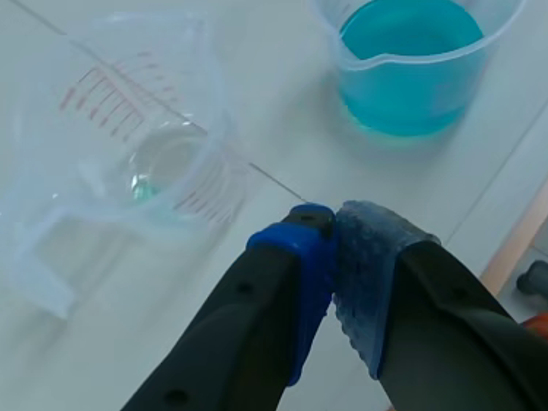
Measure the spot at (88, 395) to the spot at (187, 120), straight line. [cm] Digits only.

16.0

Can you see whether the spot at (187, 120) or the spot at (88, 395) is farther from the camera?

spot at (187, 120)

What depth would a depth sensor at the camera report for the spot at (252, 335)? [cm] Digits only.

8.1

What's the range from the camera to the spot at (491, 163)? [cm] Digits only.

29.9

Depth of the spot at (440, 161) from the viewer? [cm] Digits only.

30.4

How far does the camera sit from the spot at (224, 224)? [cm] Digits only.

31.3

